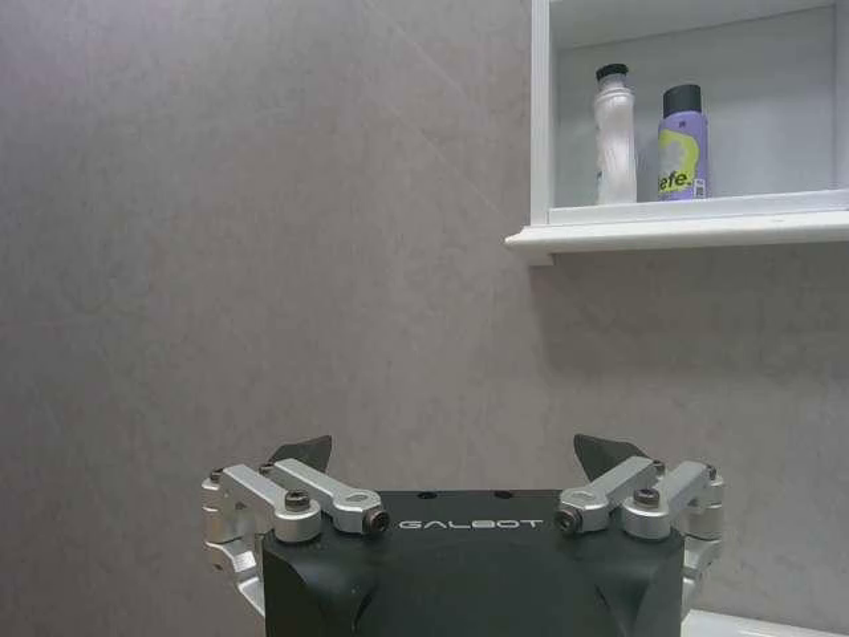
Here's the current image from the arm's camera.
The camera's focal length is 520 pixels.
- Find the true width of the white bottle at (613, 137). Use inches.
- 1.4 inches
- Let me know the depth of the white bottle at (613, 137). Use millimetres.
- It's 508 millimetres away.
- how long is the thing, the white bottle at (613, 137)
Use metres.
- Looks like 0.140 metres.
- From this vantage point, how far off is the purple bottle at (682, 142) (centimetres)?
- It's 49.2 centimetres away.
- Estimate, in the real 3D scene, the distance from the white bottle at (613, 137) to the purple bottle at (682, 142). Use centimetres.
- Roughly 6.3 centimetres.
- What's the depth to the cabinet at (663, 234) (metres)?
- Its depth is about 0.452 metres.
